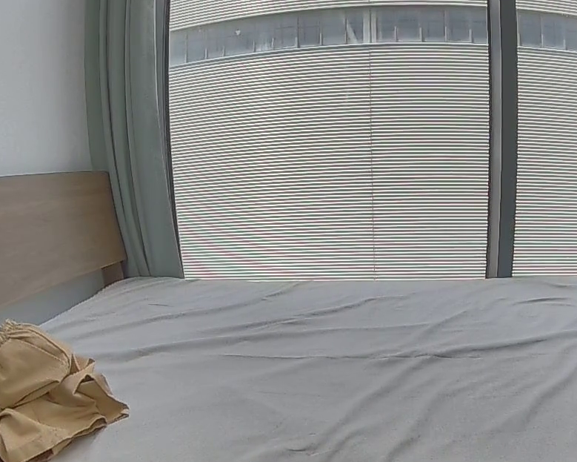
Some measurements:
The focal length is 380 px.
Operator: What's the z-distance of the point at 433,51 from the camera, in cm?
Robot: 142.1 centimetres
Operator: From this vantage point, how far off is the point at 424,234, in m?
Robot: 1.512 metres
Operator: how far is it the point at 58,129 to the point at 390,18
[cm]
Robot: 140.3 centimetres
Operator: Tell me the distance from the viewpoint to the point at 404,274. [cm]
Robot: 154.8 centimetres
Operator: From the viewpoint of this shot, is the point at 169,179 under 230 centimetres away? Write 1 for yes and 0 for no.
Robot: 1
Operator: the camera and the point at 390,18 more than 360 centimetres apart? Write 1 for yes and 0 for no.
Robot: 0
